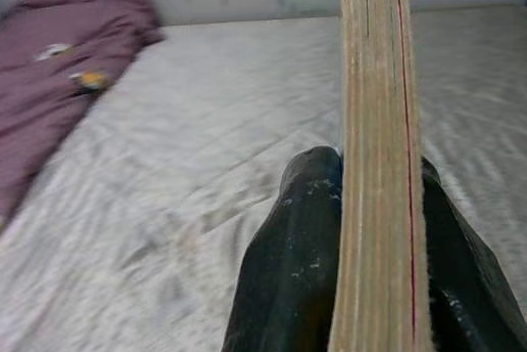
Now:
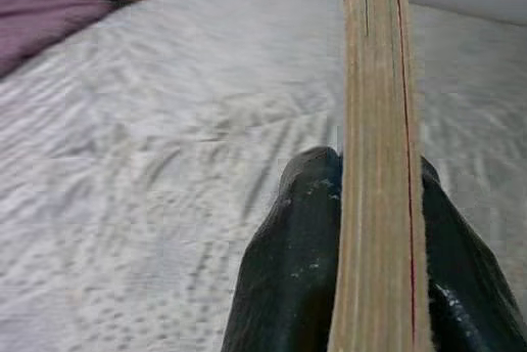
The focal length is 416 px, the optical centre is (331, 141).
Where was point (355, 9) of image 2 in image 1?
moved
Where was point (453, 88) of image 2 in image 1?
[446, 81]
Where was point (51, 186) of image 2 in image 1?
[137, 297]
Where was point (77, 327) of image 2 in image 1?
out of view
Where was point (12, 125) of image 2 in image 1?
[59, 249]
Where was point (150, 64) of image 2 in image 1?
[162, 145]
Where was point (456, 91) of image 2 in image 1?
[449, 83]
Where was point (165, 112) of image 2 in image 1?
[205, 186]
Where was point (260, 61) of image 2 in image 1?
[265, 109]
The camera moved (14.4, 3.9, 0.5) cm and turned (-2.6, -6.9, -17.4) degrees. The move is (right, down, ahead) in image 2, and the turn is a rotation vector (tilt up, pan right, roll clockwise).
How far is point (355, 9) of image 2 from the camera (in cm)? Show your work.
Same point in image 1: it moved, so can't triangulate
Depth ≈ 8.0 cm
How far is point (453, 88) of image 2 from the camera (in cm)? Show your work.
Same point in image 1: (446, 81)
Lens distortion: small
With the camera's turn undone = (446, 81) rotated by (2.6, 6.9, 17.4) degrees = (519, 106)
Parallax in x = 519 − 453 = 66 px
Pixels from centre = 519 − 331 = 188 px
Depth = (focal length × move right − pixels from centre × move ahead) / parallax = (416 × 14.4 − 188 × 0.5) / 66 = (5990.4 − 94) / 66 = 5896.4 / 66 = 89.3 cm
